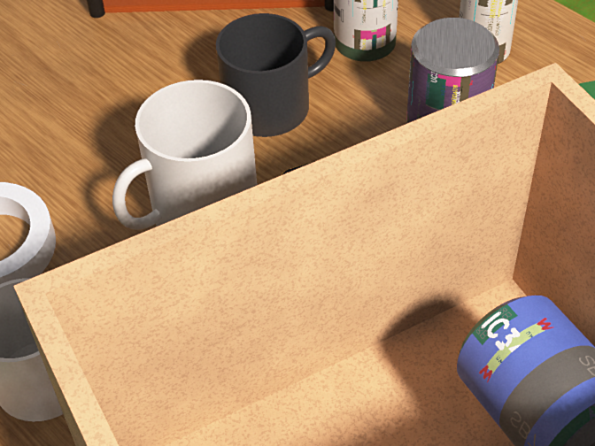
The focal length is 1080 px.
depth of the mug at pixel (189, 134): 933 mm
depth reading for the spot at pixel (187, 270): 664 mm
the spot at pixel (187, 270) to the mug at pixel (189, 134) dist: 289 mm
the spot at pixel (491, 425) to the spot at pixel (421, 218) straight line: 168 mm
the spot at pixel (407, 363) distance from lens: 832 mm
